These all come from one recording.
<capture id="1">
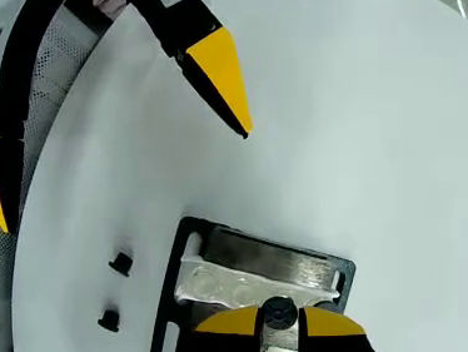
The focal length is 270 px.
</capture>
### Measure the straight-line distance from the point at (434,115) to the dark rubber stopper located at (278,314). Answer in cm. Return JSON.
{"answer_cm": 23.8}

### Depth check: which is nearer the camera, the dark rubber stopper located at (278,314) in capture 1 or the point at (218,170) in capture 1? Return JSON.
{"answer": "dark rubber stopper located at (278,314) in capture 1"}

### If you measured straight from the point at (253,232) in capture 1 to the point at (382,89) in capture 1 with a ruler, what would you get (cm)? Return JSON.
{"answer_cm": 17.6}

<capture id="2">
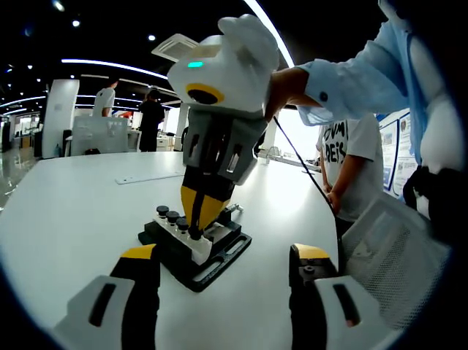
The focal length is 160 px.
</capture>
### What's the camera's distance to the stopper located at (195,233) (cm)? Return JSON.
{"answer_cm": 16.2}

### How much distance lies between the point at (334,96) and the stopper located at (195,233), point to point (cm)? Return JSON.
{"answer_cm": 24.2}

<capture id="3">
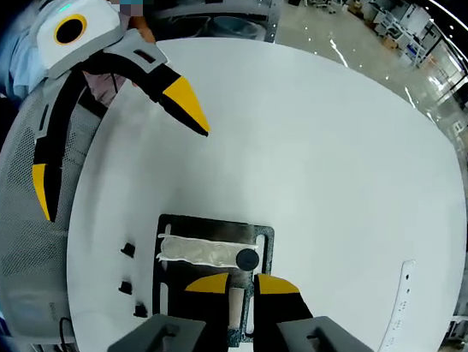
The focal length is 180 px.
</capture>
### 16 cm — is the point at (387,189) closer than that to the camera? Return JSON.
{"answer": false}

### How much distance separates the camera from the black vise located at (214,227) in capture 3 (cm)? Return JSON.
{"answer_cm": 16.2}

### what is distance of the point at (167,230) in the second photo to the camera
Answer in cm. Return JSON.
{"answer_cm": 18.2}

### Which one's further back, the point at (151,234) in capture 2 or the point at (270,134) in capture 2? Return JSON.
{"answer": "point at (270,134) in capture 2"}

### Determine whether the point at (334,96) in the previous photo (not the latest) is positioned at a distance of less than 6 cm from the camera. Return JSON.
{"answer": false}

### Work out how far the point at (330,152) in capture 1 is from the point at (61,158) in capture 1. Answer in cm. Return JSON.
{"answer_cm": 24.3}

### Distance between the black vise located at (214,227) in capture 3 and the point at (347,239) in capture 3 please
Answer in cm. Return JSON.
{"answer_cm": 18.4}

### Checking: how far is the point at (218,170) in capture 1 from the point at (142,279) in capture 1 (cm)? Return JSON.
{"answer_cm": 10.6}

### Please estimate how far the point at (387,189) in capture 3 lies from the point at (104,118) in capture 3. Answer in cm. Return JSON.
{"answer_cm": 51.1}

